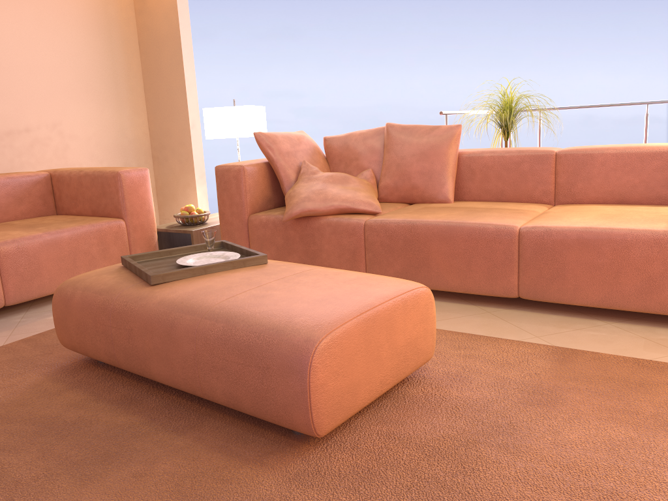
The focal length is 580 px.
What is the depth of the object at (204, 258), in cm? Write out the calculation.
Edges: (176, 263), (238, 253)
Real span ≈ 23.9 cm
Span in the image = √((238 - 176)² + (263 - 253)²) = 63 px
Depth = focal length · real span / span in the image = 580 · 23.9 / 63 = 220.0 cm
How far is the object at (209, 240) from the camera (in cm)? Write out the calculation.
Edges: (209, 229), (209, 251)
Real span ≈ 9.2 cm
Span in the image = 251 - 229 = 22 px
Depth = focal length · real span / span in the image = 580 · 9.2 / 22 = 242.5 cm
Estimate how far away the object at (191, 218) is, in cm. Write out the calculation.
Edges: (173, 216), (209, 214)
Real span ≈ 23.9 cm
Span in the image = √((209 - 173)² + (216 - 214)²) = 36 px
Depth = focal length · real span / span in the image = 580 · 23.9 / 36 = 385.1 cm
